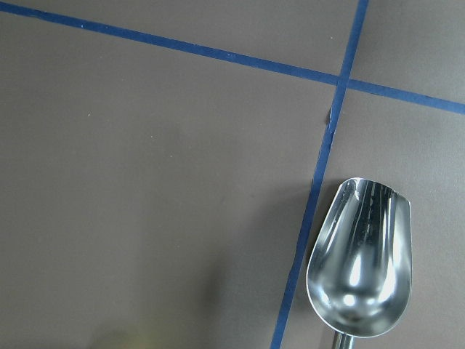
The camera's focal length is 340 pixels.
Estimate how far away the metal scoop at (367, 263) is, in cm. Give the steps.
Actual size ≈ 10.2 cm
Endpoints: (309, 263), (411, 263)
Size in the image = 411 − 309 = 102 px
Depth = focal length × actual size ÷ size in the image = 340 × 10.2 ÷ 102 = 34.0 cm
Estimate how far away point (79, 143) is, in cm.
36.8
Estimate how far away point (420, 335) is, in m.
0.350
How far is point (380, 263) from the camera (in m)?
0.330
